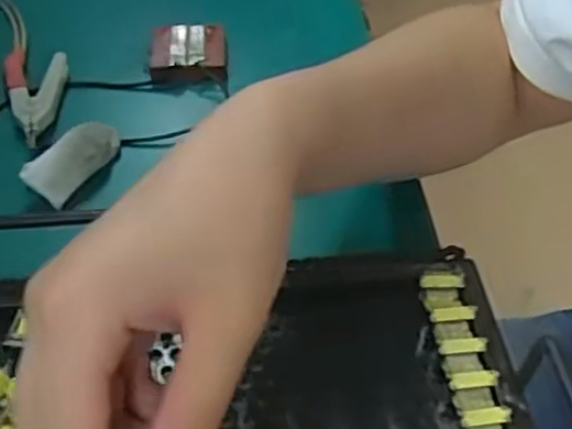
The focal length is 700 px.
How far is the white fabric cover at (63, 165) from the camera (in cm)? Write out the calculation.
Opposite edges: (36, 193), (107, 124)
Physical size: about 5.5 cm
Apparent size = sqrt((107 - 36)^2 + (193 - 124)^2) = 99 px
Depth = focal length * physical size / apparent size = 700 * 5.5 / 99 = 38.9 cm
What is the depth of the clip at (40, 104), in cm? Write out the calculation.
Opposite edges: (15, 47), (33, 148)
Physical size: about 6.3 cm
Apparent size = sqrt((33 - 15)^2 + (148 - 47)^2) = 103 px
Depth = focal length * physical size / apparent size = 700 * 6.3 / 103 = 42.8 cm
